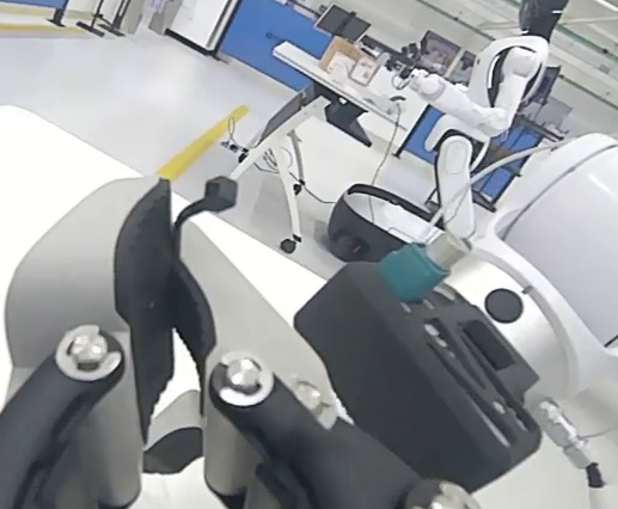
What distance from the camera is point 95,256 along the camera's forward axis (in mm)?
96

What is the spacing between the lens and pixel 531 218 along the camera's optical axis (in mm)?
293

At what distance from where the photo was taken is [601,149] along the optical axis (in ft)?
0.965

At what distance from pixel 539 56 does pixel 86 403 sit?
263.7 centimetres

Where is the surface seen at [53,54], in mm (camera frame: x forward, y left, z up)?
(3320, 1587, 1278)

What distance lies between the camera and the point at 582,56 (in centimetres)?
580.7

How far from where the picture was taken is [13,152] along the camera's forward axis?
23.22 inches

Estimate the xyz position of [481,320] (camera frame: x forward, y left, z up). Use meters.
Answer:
(0.219, -0.058, -0.023)

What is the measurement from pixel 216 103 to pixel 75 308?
174.43 inches

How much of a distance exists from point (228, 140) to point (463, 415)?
11.592ft

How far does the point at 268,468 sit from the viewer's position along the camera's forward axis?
84 mm

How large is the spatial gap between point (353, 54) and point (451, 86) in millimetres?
404

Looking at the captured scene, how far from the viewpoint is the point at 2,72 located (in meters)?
2.585

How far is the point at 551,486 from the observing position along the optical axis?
86.21 inches

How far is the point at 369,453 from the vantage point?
84 millimetres

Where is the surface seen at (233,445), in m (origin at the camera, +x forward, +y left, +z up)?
(0.087, 0.011, -0.029)
